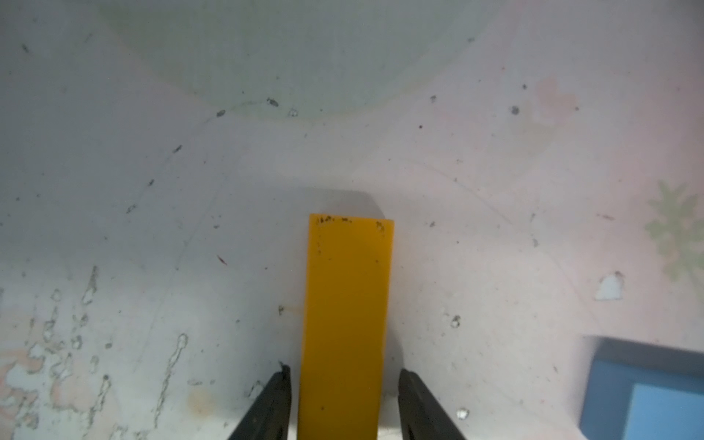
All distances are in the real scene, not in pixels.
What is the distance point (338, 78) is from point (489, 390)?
127 millimetres

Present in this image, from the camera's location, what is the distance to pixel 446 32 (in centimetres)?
9.1

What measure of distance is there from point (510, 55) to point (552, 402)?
0.409 feet

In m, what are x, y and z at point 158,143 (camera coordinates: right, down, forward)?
(-0.074, -0.032, 0.097)

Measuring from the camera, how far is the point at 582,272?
0.093m

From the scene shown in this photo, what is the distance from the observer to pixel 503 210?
9.3 centimetres

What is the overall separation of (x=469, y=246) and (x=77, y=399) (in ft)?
0.568

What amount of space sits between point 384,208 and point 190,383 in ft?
0.341

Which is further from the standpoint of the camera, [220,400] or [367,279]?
[220,400]

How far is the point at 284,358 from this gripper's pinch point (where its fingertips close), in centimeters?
2.5

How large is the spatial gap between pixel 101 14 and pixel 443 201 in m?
0.148

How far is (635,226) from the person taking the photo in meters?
0.091

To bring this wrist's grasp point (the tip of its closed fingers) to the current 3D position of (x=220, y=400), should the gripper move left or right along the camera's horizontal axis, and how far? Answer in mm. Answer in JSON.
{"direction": "left", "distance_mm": 52}

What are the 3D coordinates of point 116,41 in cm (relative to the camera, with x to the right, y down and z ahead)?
(-8.9, -6.8, 9.5)

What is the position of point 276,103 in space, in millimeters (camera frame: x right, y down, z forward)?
(-27, -45, 94)

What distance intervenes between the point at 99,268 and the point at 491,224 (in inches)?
6.19

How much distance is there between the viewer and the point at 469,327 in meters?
0.096

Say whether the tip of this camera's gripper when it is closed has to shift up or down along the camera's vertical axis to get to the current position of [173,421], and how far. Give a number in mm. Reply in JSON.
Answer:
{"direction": "down", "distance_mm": 25}

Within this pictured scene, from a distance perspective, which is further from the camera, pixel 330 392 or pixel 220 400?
pixel 220 400

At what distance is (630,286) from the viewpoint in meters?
0.093

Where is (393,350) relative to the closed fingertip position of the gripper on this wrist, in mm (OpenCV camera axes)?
(19, -6, 2)

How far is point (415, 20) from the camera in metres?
0.091

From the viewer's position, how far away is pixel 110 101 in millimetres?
97

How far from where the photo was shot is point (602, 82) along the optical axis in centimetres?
8.9
